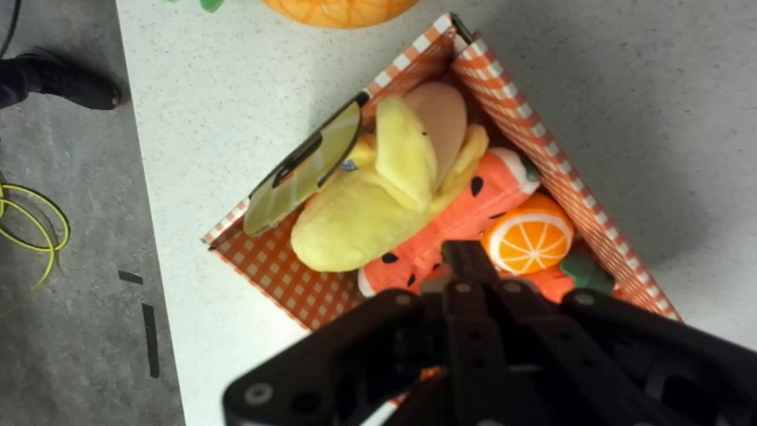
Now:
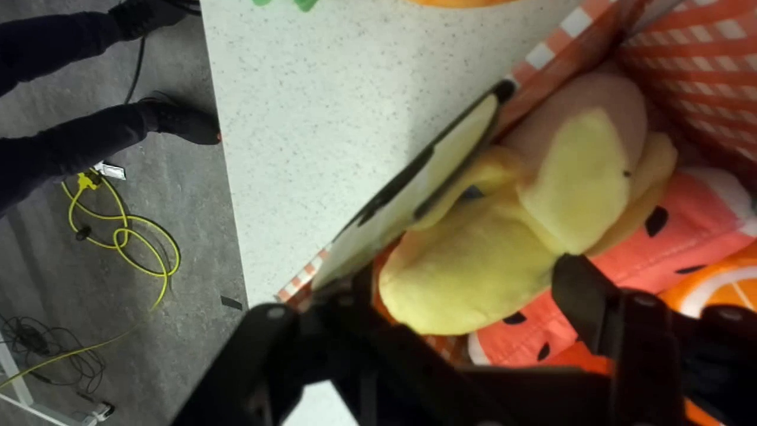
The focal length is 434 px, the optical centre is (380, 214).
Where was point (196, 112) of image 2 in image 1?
[88, 74]
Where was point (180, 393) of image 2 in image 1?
[71, 375]
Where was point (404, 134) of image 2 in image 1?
[294, 113]
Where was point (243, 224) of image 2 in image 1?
[154, 186]
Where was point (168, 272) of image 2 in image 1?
[55, 246]
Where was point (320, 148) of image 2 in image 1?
[225, 122]
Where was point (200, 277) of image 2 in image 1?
[93, 251]
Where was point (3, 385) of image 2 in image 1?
out of view
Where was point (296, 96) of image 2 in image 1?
[203, 77]
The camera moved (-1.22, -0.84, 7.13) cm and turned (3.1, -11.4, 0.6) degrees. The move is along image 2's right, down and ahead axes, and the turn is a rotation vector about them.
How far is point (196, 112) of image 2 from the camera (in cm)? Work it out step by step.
Same point in image 1: (88, 74)
Lens distortion: small
With the camera's turn undone = (88, 74) rotated by (-3.1, 11.4, -0.6) degrees = (202, 115)
Parallax in x = 202 - 196 = 6 px, too small to triangulate
Estimated depth ~ 132.1 cm
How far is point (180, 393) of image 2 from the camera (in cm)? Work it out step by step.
Same point in image 1: (71, 375)
Lens distortion: small
With the camera's turn undone = (71, 375) rotated by (-3.1, 11.4, -0.6) degrees = (183, 386)
Parallax in y = 386 - 393 = -7 px, too small to triangulate
Estimated depth ~ 226.9 cm
